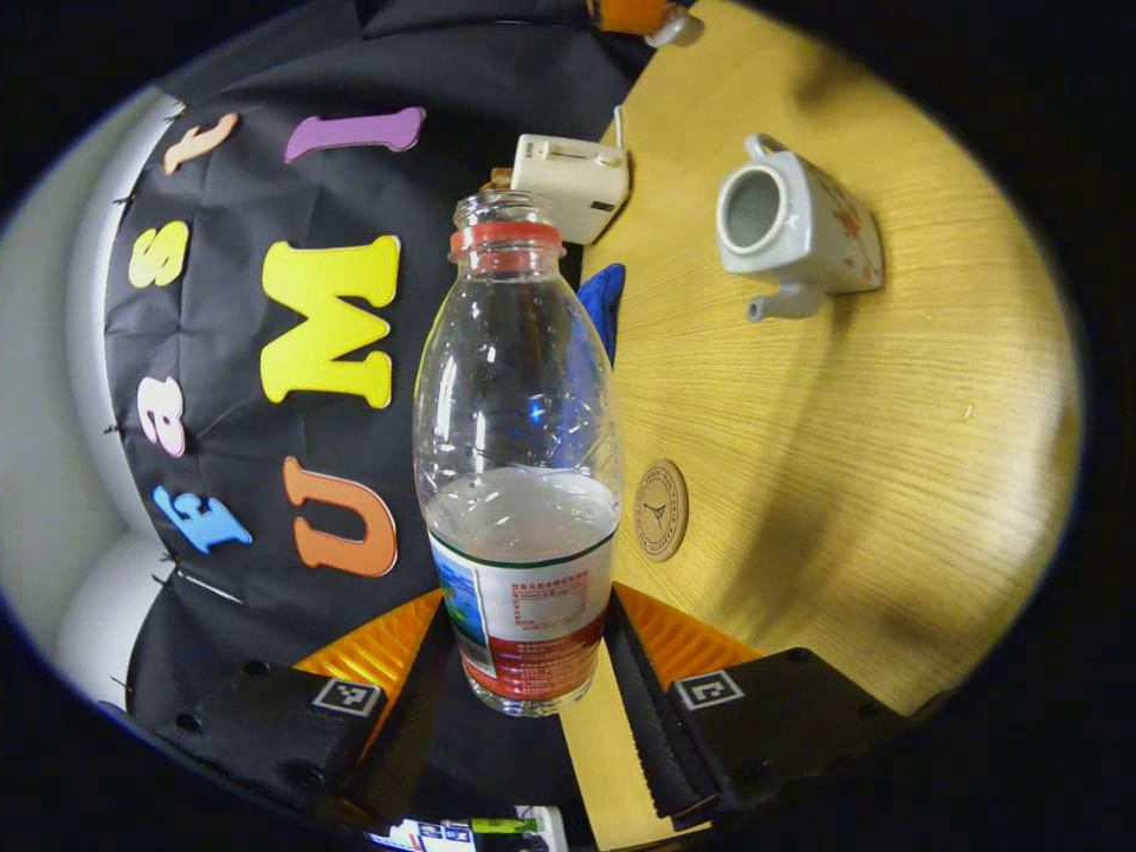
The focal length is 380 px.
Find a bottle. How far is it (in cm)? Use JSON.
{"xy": [520, 473], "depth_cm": 8.9}
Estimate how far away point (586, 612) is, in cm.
10.3
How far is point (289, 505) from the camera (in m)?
0.712
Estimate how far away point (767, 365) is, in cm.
18.1
